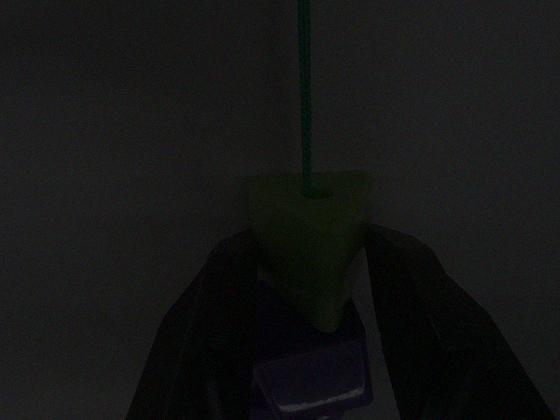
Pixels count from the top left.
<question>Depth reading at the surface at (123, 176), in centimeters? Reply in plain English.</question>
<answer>Estimated at 9.3 cm.</answer>
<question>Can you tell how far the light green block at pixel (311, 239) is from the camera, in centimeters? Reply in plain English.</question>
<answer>That's 7.7 cm.</answer>
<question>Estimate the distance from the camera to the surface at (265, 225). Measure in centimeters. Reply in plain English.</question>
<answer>That's 8.6 cm.</answer>
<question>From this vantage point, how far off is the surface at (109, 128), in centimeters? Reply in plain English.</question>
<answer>Close to 8.7 cm.</answer>
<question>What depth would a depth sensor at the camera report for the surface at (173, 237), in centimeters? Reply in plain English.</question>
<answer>It's roughly 10.2 cm from the lens.</answer>
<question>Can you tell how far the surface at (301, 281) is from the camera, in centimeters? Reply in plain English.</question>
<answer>Somewhere near 8.6 cm.</answer>
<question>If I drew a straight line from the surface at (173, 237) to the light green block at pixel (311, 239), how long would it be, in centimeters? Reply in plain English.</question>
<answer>I'd say 4.5 cm.</answer>
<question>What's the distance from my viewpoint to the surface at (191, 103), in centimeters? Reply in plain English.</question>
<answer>Roughly 8.5 cm from the viewpoint.</answer>
